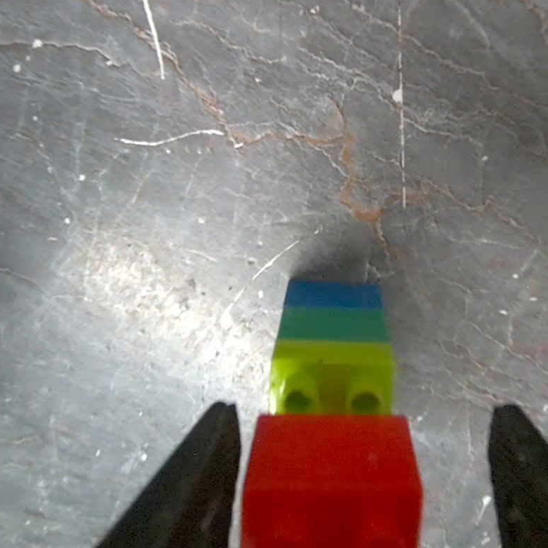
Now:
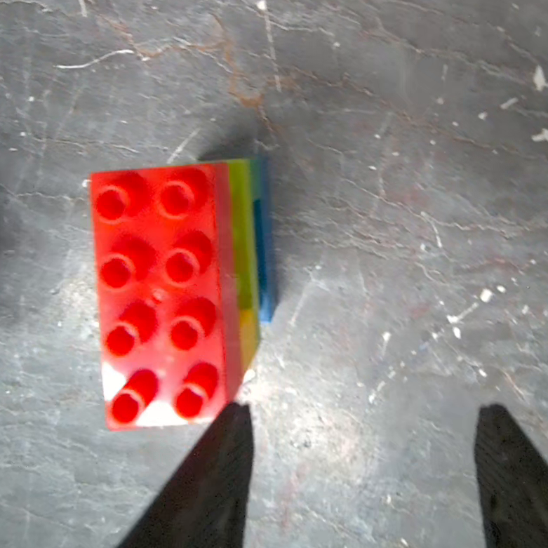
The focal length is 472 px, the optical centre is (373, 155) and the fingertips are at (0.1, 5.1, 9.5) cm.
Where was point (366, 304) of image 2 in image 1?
[469, 464]
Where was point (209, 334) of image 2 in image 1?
out of view
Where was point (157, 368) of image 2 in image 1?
out of view
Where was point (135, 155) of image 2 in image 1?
[212, 264]
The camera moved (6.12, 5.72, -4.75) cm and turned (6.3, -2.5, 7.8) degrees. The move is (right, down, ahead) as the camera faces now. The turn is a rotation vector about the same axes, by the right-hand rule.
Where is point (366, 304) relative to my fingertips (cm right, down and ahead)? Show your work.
Same point in image 1: (469, 464)
Lens distortion: small
Without the rotation = (469, 464) rotated by (-6.3, 2.5, -7.8) degrees = (549, 529)
Shift in y = 529 - 304 = 225 px
Pixels from centre = 529 - 155 = 374 px
Depth = (focal length * move down - pixels from centre * move ahead) / shift = (472 * 5.72 - 374 * (-4.75)) / 225 = (2699.84 - (-1776.5)) / 225 = 4476.34 / 225 = 19.9 cm
Right of the camera: about -0.3 cm
Down from the camera: about 5.9 cm
Offset = (right, down, depth) - fingertips = (-0.3, 5.9, 19.9) - (0.1, 5.1, 9.5) = (-0.4, 0.8, 10.4) cm
If I closed now, would that point be between the fingertips? no
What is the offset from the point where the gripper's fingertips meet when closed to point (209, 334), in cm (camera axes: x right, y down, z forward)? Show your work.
Same point in image 1: out of view, so can't triangulate
Depth by eye: about 12.0 cm
Right of the camera: about -4.2 cm
Down from the camera: about 4.2 cm
Offset = (right, down, depth) - fingertips = (-4.2, 4.2, 12.0) - (0.1, 5.1, 9.5) = (-4.3, -0.9, 2.5) cm
If I closed now, would that point be between the fingertips? no
